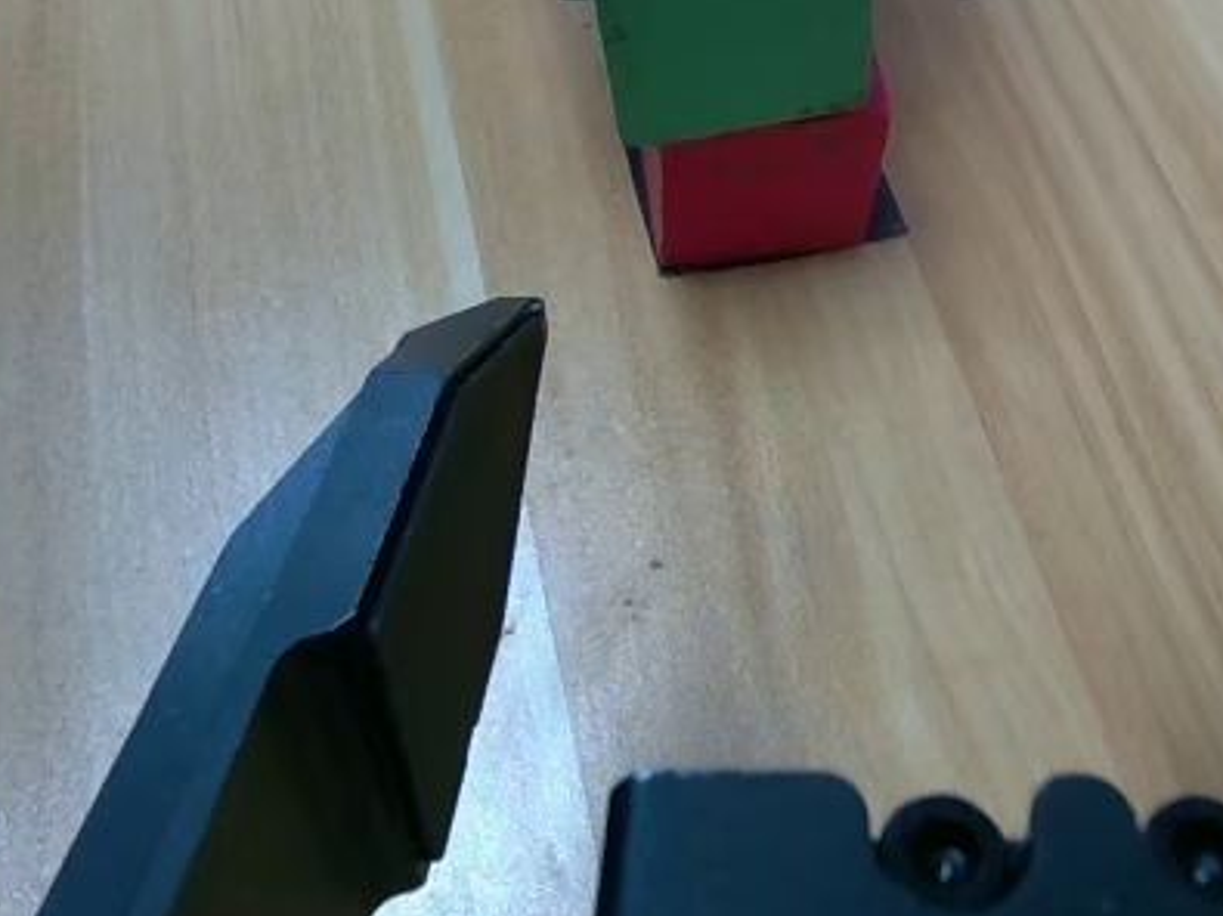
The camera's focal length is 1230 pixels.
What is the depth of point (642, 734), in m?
0.185
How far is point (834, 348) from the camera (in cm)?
22.3
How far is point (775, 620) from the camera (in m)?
0.196
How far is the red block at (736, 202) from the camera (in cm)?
21.6
